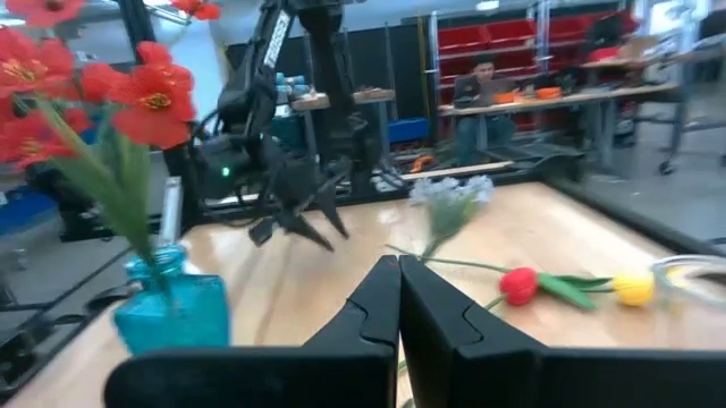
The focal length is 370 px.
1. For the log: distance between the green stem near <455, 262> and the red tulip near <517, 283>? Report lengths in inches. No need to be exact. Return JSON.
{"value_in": 5}
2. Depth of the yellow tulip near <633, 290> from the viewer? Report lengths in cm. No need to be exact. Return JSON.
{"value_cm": 35}
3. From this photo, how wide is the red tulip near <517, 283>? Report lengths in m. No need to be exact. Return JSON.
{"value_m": 0.04}
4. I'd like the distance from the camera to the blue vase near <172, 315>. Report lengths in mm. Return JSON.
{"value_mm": 277}
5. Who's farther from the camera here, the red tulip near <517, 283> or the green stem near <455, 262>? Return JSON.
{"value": "green stem"}
